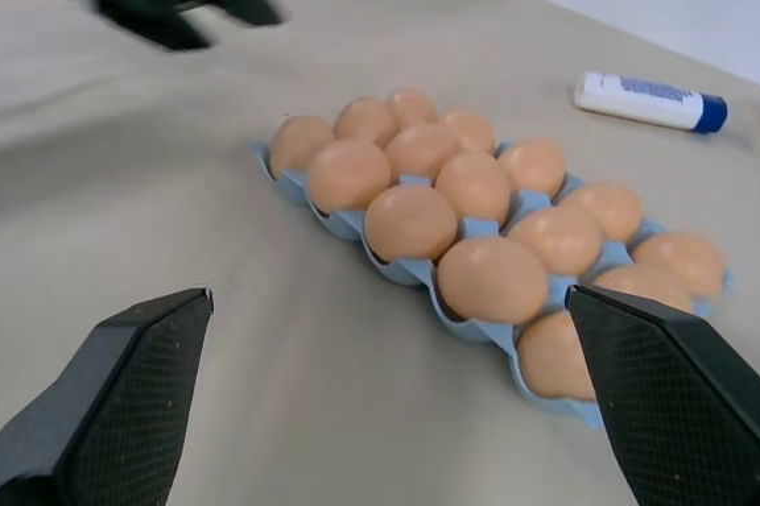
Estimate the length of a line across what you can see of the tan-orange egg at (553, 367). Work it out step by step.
Actual size ≈ 3.3 cm
Endpoints: (539, 320), (562, 397)
Size in the image = √((562 - 539)² + (397 - 320)²) = 80 px
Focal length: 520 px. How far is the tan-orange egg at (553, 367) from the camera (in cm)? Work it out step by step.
Distance = focal length × actual size / size in the image = 520 × 3.3 / 80 = 21.4 cm
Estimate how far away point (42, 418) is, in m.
0.061
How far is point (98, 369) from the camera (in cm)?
6.7
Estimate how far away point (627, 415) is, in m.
0.082
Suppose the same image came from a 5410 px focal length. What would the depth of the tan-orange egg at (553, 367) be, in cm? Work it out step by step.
Distance = focal length × actual size / size in the image = 5410 × 3.3 / 80 = 223.2 cm
